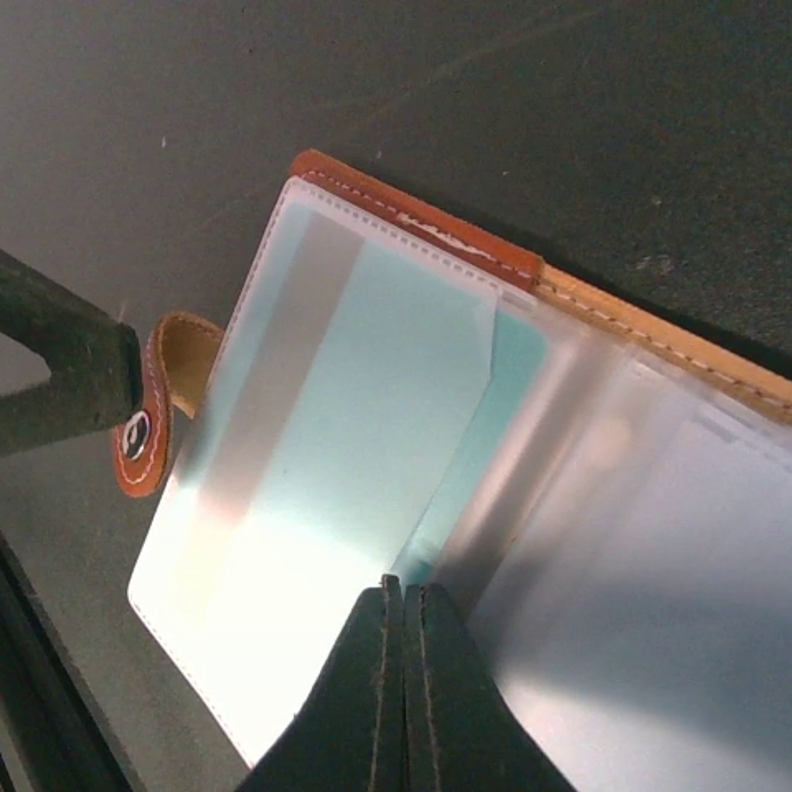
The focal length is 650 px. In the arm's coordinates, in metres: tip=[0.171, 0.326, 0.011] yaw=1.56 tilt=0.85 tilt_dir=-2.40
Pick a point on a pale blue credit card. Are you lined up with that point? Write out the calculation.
Pale blue credit card: at (342, 413)
Where the gripper would land, going straight down: (428, 615)
Gap right in the image ≈ -0.008 m
Gap up in the image ≈ 0.032 m
Image right, in the arm's axes = (cos(yaw), sin(yaw)) = (cos(1.56), sin(1.56)) = (0.011, 1.000)
Image up, in the arm's axes = (-sin(yaw), cos(yaw)) = (-1.000, 0.011)
Move = gap right × image right + gap up × image up = -0.008 × (0.011, 1.000) + 0.032 × (-1.000, 0.011) = (-0.032, -0.008) m
Goal = tip + move = (0.171, 0.326) + (-0.032, -0.008) = (0.139, 0.318) m
Distance to move = √((-0.032)² + (-0.008)²) = 0.033 m
Lined up (within 0.02 m)? 0.033 ≥ 0.02, so no
